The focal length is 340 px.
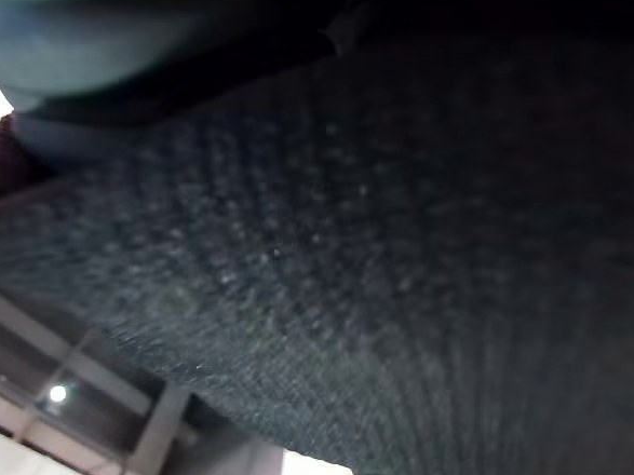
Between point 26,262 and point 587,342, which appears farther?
point 26,262

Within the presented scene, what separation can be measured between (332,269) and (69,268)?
0.253 ft

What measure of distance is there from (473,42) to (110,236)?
0.270 ft

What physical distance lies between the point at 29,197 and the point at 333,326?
0.07 metres

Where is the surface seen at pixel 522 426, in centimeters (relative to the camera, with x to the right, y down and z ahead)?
(5.0, 4.6, 8.2)

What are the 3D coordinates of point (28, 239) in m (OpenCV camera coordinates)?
(-0.073, 0.000, 0.084)

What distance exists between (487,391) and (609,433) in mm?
30

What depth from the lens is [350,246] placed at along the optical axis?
0.218 ft

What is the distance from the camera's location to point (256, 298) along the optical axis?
8.2 centimetres

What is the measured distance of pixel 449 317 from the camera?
6.5 cm

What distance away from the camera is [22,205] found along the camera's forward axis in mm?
65

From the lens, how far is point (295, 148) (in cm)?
5.5

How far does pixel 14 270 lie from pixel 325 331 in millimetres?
87

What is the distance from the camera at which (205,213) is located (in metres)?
0.06

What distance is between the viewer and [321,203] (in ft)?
0.21

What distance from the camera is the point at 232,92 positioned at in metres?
0.05

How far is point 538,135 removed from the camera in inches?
1.95

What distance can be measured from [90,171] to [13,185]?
2.5 cm

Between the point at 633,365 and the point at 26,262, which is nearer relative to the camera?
the point at 633,365

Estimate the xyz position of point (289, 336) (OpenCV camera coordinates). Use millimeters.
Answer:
(-7, 26, 86)

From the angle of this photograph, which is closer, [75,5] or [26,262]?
[75,5]
